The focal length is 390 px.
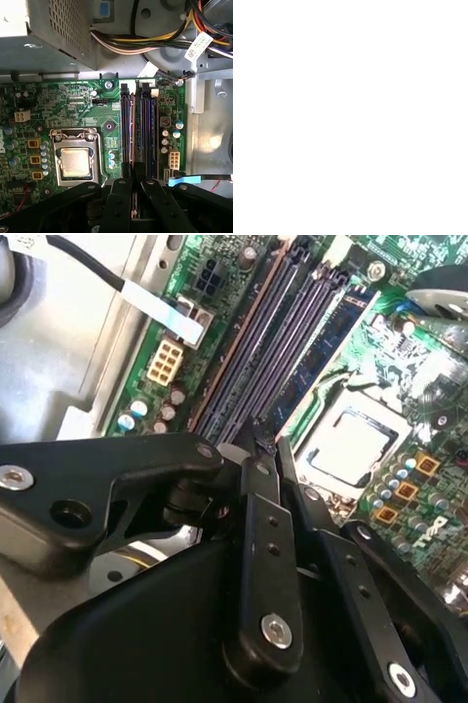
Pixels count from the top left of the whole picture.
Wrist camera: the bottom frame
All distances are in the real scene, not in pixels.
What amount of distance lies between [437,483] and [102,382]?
0.196 metres

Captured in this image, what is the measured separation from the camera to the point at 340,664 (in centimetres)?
7.1

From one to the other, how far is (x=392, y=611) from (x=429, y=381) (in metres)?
0.140

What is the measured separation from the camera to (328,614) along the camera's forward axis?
0.267ft

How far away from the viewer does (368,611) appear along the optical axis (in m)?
0.076

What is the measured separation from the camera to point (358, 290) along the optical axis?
0.510ft

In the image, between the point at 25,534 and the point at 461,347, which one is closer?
the point at 25,534

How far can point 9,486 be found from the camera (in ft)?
0.225

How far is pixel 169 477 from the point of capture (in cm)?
9.8

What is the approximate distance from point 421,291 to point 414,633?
0.390 feet

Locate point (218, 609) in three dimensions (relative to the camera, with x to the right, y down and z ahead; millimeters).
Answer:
(-3, 26, 71)

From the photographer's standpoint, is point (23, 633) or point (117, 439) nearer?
point (23, 633)

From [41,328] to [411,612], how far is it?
19.9cm

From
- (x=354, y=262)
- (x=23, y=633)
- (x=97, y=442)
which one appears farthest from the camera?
(x=354, y=262)

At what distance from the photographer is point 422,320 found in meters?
0.158

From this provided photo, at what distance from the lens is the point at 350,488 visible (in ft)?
0.707

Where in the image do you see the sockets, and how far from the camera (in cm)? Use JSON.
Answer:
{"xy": [281, 345], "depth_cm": 17.6}

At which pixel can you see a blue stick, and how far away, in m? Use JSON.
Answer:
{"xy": [328, 346], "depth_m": 0.156}

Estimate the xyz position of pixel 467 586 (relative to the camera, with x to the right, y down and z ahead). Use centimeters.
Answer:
(15.5, 7.8, 24.8)
